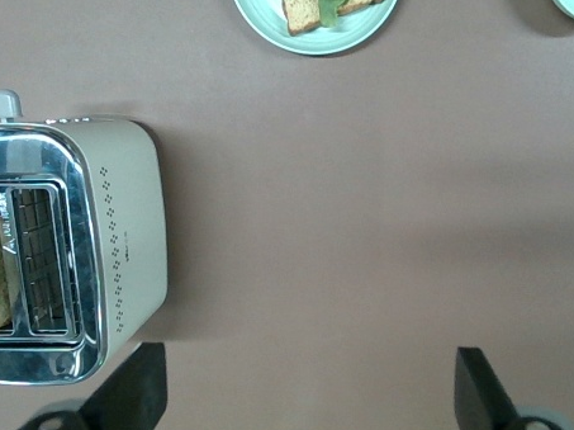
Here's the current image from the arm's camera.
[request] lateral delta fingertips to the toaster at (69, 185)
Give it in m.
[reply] 0.234 m left, roughly.
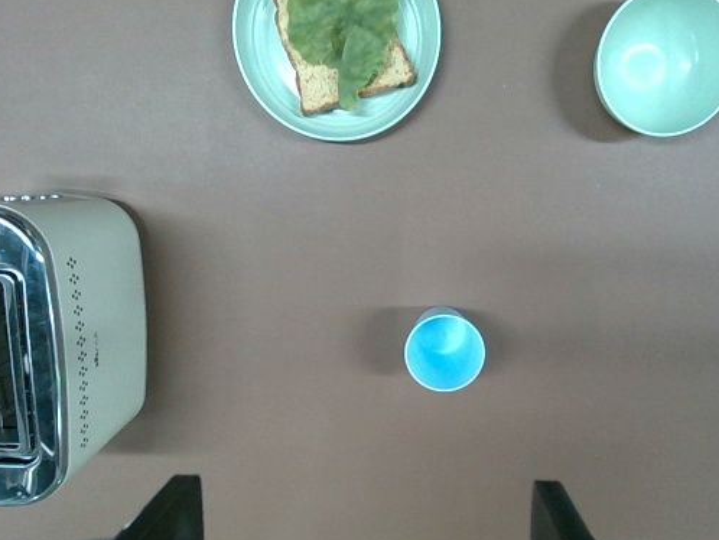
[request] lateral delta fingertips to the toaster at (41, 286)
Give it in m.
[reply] 0.267 m left, roughly.
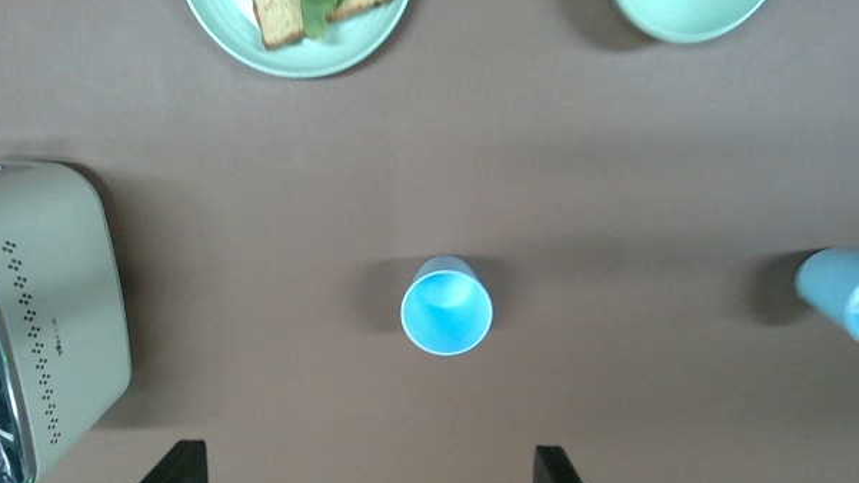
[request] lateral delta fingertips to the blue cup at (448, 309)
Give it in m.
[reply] 0.051 m right, roughly.
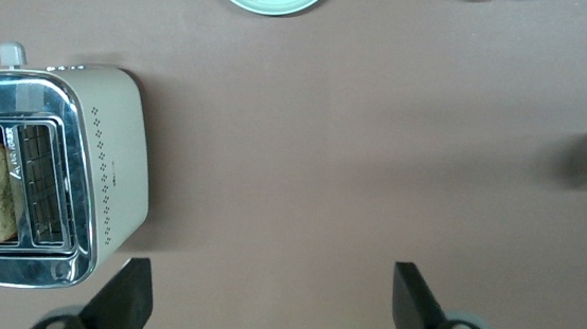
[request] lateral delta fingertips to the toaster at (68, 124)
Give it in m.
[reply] 0.236 m left, roughly.
